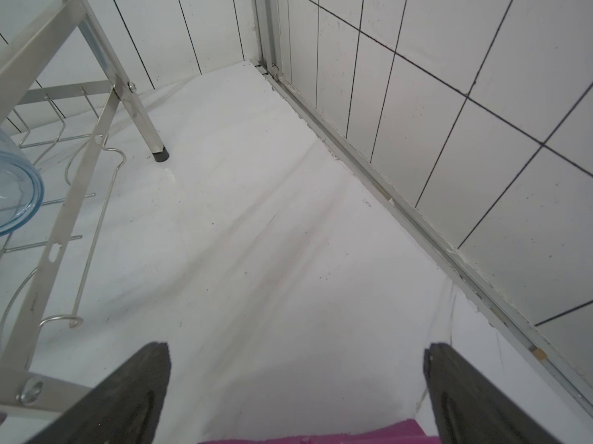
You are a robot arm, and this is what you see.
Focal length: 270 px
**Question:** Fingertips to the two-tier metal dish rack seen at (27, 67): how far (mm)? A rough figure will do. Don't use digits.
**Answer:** One hundred eighty-seven millimetres.

